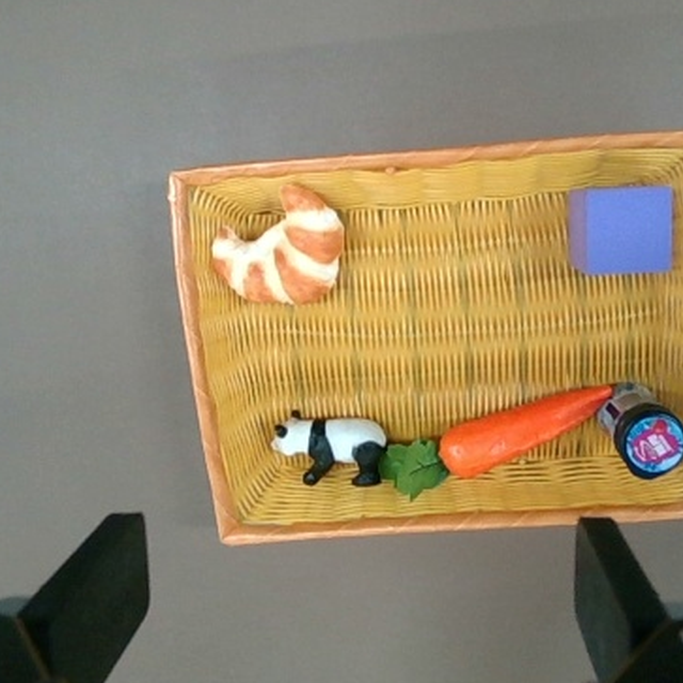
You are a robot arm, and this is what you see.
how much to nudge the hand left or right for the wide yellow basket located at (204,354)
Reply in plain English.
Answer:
0.142 m to the left.
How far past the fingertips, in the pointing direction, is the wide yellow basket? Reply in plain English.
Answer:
About 0.382 m along the axis.
